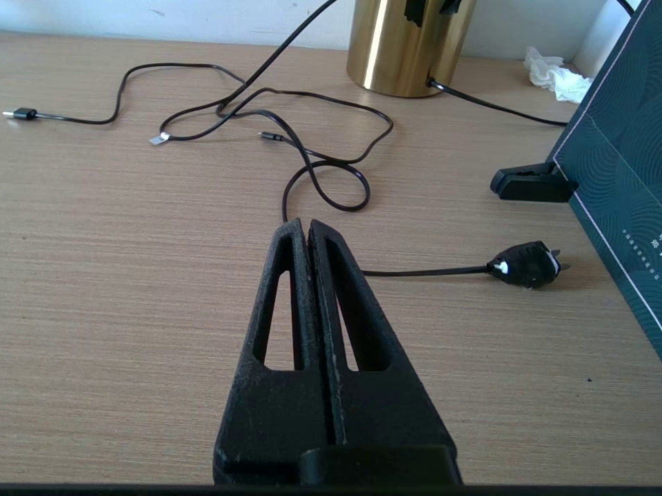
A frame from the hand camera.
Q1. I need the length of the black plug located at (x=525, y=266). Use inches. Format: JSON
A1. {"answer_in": 1.9}

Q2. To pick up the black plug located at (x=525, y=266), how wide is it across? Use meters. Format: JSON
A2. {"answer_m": 0.032}

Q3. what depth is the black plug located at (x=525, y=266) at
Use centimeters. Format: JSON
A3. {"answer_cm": 31.0}

